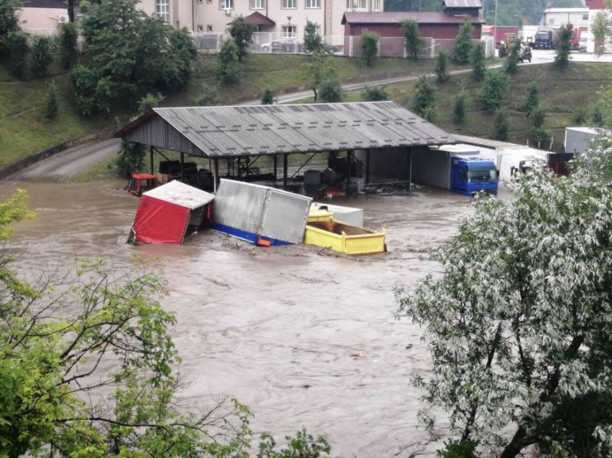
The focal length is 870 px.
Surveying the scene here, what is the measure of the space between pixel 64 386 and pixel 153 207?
2227 centimetres

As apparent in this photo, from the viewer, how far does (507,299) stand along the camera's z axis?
11.1 meters

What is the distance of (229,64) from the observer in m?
59.8

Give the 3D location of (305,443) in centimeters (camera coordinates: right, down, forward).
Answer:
(-1, 268, 1088)

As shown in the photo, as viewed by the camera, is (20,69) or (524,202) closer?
(524,202)

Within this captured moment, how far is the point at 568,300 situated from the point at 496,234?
1460 mm

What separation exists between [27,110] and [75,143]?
11.9 ft

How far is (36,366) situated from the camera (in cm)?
913

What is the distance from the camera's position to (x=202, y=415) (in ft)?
51.5

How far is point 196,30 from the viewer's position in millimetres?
71375

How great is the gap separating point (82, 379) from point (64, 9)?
53718 millimetres

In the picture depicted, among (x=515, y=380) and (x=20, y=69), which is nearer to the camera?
(x=515, y=380)

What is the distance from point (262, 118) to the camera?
42031 millimetres

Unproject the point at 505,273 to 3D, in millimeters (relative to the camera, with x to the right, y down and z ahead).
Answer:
(2557, 571, 11141)

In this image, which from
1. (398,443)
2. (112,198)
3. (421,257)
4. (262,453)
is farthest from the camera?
(112,198)

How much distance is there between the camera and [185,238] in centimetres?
3219

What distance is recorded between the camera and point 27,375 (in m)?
8.73

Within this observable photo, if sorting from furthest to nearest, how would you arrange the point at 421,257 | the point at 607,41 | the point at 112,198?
the point at 607,41 > the point at 112,198 > the point at 421,257

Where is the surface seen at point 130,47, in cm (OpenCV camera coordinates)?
(-1094, -1132, 5425)

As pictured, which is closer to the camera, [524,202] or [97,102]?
[524,202]

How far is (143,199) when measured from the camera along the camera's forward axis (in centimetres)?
3158

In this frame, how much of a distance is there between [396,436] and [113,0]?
4508 cm

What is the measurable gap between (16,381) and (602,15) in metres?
46.4
